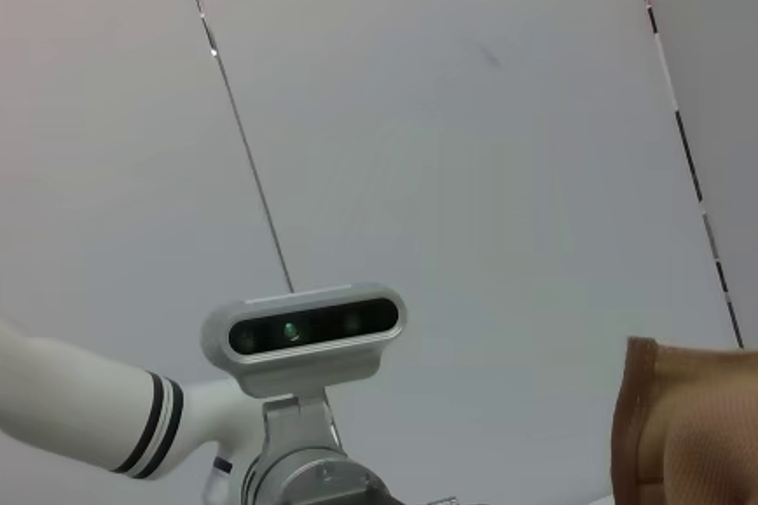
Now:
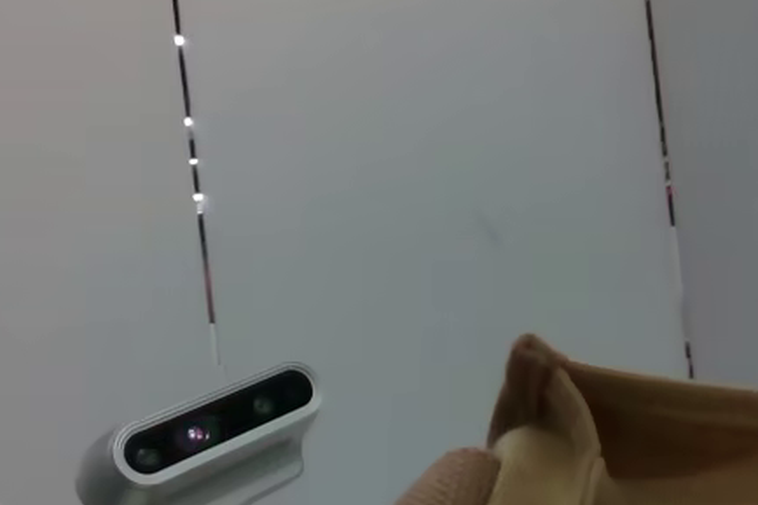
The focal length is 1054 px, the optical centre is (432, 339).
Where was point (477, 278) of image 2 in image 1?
[484, 103]
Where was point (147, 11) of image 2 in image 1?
out of view
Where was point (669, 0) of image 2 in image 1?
out of view
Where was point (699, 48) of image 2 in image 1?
out of view
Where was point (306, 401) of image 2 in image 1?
moved
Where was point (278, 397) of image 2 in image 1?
moved
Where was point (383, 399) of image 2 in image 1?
[420, 227]
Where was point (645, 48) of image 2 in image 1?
out of view
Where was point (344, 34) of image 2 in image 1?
out of view
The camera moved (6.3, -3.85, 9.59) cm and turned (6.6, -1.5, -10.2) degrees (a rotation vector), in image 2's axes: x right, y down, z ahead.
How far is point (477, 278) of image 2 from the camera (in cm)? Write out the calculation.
In image 1: (484, 103)
Lens distortion: small
With the camera's turn undone = (484, 103) rotated by (-6.6, 1.5, 10.2) degrees = (540, 242)
Parallax in x = 540 - 477 = 63 px
Pixels from centre = 540 - 432 = 108 px
Depth = (focal length × move right - pixels from centre × move ahead) / parallax = (1054 × 6.3 - 108 × 9.59) / 63 = (6640.2 - 1035.72) / 63 = 5604.48 / 63 = 89.0 cm
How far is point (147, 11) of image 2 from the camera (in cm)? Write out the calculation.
In image 1: out of view, so can't triangulate
Depth by eye ≈ 83.2 cm
